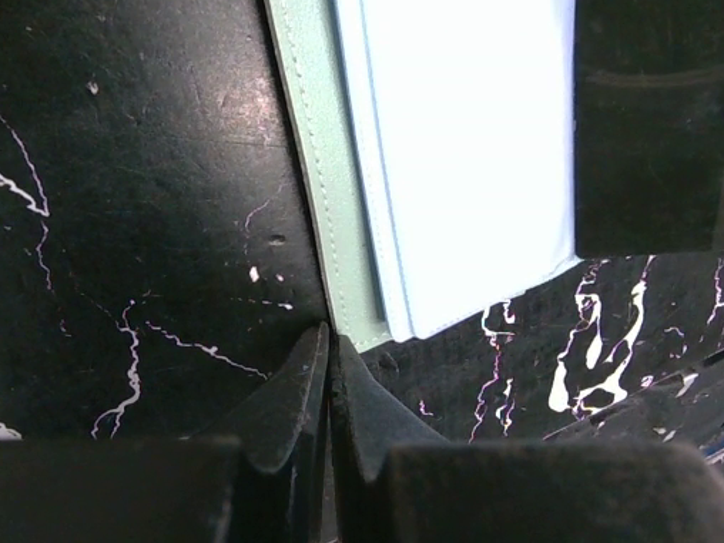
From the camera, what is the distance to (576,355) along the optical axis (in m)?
0.20

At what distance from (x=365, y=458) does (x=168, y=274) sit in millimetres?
72

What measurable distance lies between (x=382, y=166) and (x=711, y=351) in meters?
0.19

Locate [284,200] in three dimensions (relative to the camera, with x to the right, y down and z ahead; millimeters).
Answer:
(-18, -16, 127)

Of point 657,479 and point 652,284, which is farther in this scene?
point 652,284

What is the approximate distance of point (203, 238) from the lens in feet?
0.40

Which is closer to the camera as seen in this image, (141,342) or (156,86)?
(156,86)

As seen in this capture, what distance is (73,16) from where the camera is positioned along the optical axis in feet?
0.31

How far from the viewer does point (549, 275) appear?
0.17 meters

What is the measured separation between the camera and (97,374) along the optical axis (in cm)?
12.7

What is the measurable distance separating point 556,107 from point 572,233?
0.04m

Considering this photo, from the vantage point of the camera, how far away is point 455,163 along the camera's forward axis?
0.14m

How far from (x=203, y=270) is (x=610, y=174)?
0.11 m

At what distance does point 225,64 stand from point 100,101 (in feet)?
0.08

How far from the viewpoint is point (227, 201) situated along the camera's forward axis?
0.398ft

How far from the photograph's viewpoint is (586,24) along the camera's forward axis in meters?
0.13

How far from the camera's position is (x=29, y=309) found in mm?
114

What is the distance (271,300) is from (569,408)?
13.5 cm

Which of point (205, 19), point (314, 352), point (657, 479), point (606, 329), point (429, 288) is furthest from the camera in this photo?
point (606, 329)

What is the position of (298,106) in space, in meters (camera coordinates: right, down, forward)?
(-0.013, -0.034, 0.115)

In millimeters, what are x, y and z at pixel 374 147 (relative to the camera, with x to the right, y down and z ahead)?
(3, -28, 125)

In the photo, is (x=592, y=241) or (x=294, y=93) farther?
(x=592, y=241)

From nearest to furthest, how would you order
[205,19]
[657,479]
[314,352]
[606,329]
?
[657,479] < [205,19] < [314,352] < [606,329]
